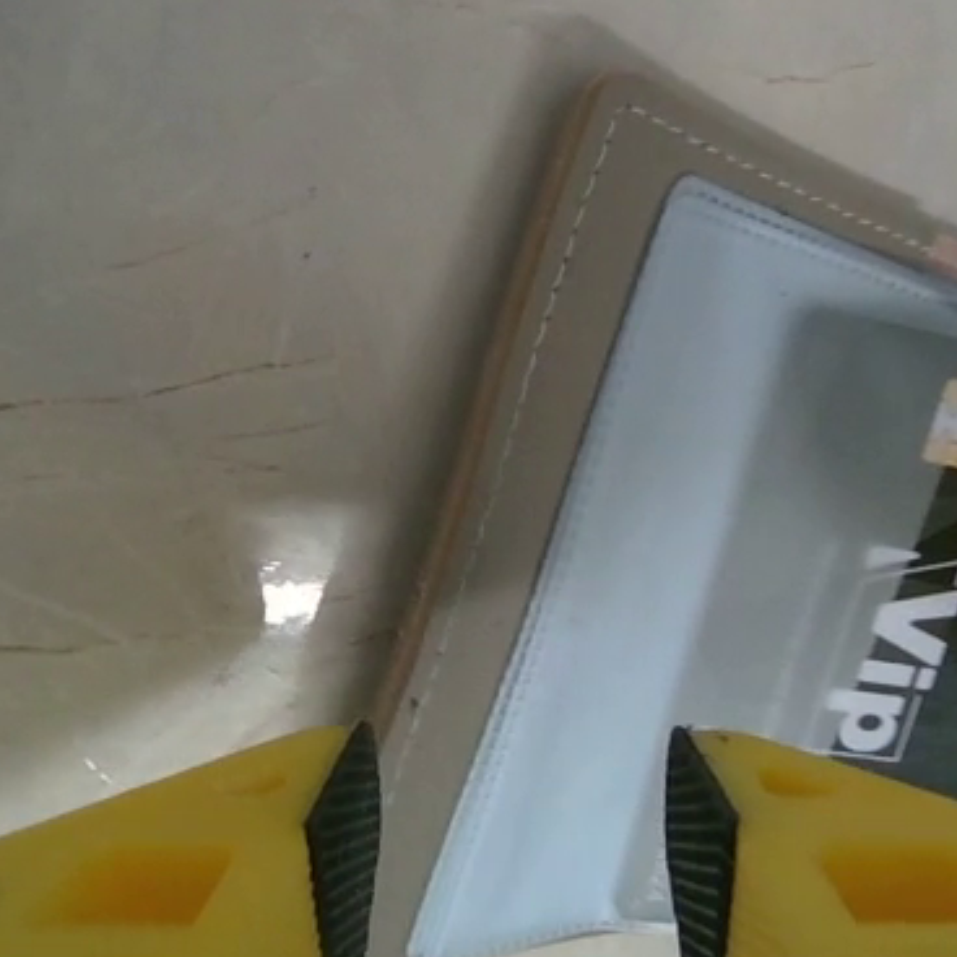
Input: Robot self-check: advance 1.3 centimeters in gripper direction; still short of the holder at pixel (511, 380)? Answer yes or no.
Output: yes
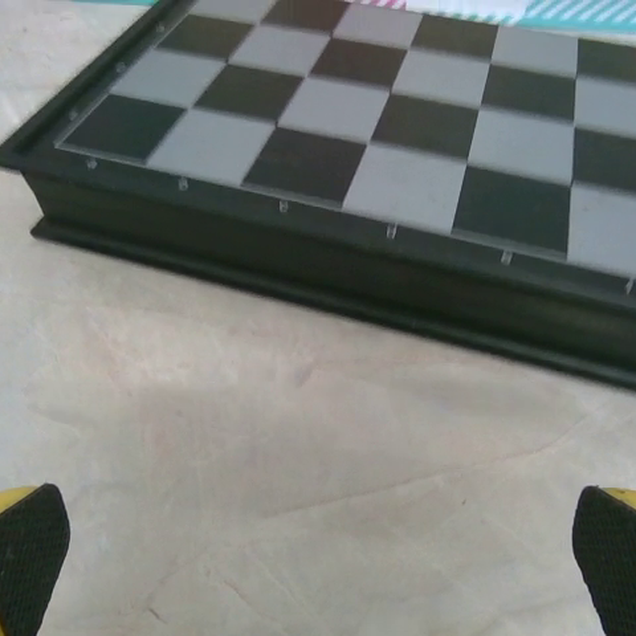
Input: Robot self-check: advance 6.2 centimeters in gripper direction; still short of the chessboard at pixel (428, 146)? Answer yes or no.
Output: yes
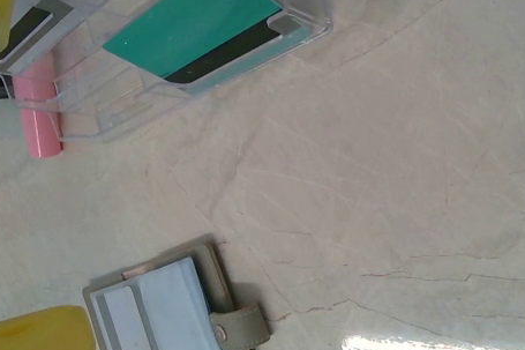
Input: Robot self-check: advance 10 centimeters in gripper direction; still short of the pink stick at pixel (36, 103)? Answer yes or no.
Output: yes
